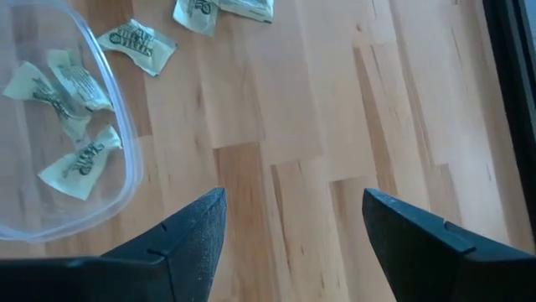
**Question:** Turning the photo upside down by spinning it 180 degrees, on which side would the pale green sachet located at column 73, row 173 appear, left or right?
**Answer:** right

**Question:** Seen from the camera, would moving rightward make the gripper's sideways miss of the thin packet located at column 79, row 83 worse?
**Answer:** yes

